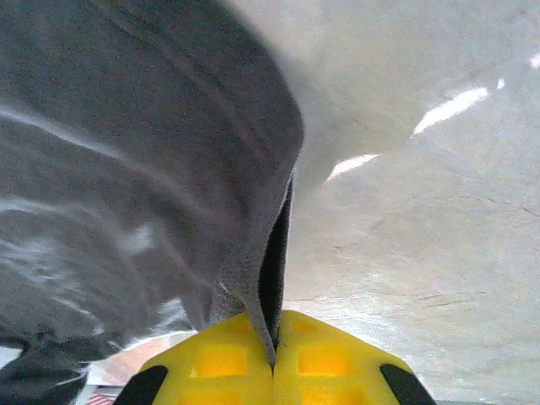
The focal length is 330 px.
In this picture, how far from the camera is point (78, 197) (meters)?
0.152 meters or so.
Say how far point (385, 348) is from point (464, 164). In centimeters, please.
roughly 12.1 centimeters
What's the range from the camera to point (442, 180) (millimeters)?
Roughly 92 millimeters.
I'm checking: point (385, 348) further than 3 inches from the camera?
Yes.
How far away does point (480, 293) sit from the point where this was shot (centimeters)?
That's 11.9 centimeters.
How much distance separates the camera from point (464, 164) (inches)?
It's 3.4 inches away.
